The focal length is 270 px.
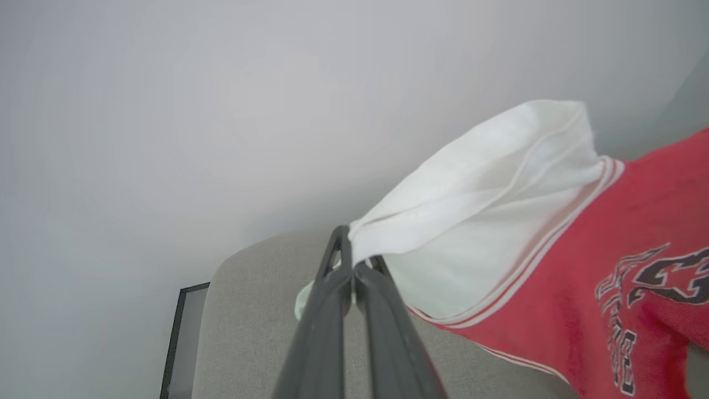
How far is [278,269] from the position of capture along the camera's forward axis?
459 mm

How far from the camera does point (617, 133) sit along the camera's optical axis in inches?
19.58

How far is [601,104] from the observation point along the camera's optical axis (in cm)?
45.0

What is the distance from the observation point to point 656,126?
483 millimetres

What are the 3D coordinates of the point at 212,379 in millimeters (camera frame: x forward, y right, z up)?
(374, -198, -265)

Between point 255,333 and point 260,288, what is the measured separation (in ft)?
0.227

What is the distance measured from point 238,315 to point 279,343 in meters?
0.092

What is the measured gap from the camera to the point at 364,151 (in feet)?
1.639

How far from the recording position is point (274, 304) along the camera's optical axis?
42.2cm

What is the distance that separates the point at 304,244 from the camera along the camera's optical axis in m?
0.480

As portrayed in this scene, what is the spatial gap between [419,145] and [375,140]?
0.082m

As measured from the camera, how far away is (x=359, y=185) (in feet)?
1.876

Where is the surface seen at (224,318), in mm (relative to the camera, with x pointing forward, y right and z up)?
(430, -206, -202)

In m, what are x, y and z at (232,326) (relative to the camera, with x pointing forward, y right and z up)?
(0.418, -0.186, -0.209)

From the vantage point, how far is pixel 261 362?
37.0cm

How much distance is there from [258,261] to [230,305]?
80mm
